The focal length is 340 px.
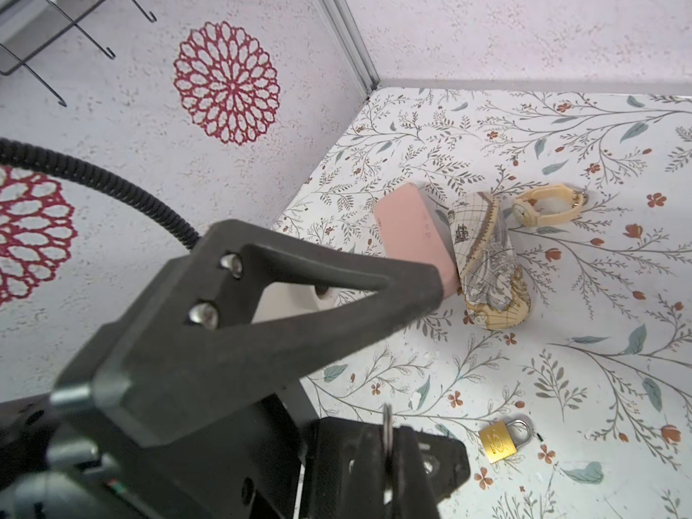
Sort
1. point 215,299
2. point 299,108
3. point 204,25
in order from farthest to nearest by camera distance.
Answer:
1. point 299,108
2. point 204,25
3. point 215,299

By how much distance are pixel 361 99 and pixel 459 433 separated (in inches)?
26.32

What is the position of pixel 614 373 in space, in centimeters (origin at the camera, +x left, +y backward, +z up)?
(-22.3, -25.0, -8.8)

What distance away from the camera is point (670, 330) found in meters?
0.242

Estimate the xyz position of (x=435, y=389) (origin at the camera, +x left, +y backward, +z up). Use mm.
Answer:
(-91, -325, -121)

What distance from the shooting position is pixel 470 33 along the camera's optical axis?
0.500 m

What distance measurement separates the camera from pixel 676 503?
19.9cm

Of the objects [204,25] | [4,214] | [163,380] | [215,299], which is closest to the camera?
[163,380]

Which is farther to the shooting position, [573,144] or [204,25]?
[204,25]

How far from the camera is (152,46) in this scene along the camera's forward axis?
1.645 ft

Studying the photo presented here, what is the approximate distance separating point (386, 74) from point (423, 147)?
27.4 centimetres

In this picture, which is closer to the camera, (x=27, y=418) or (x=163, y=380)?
(x=163, y=380)

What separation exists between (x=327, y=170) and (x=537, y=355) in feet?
1.477

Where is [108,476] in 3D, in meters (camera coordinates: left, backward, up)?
(0.052, -0.083, -0.045)

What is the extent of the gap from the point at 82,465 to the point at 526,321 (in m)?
0.325

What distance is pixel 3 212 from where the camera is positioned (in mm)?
468

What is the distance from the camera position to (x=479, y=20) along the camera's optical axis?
18.69 inches

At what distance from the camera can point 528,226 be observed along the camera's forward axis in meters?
0.349

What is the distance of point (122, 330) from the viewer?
0.262 ft

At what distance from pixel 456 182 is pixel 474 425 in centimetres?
28.6

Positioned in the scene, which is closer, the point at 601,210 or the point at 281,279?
the point at 281,279

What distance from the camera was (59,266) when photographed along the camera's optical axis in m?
0.519

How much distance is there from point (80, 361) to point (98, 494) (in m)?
0.034
